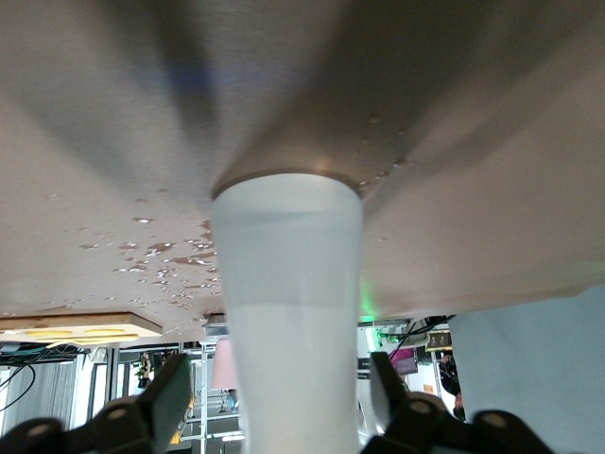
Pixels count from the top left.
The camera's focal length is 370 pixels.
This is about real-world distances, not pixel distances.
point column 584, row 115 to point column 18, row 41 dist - 16.0cm
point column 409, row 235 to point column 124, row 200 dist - 17.4cm
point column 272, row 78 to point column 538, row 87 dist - 7.7cm
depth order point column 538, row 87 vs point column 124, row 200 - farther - Point column 124, row 200
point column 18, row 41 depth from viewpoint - 7.7cm
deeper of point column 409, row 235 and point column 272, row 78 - Point column 409, row 235
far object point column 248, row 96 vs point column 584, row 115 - Point column 584, row 115
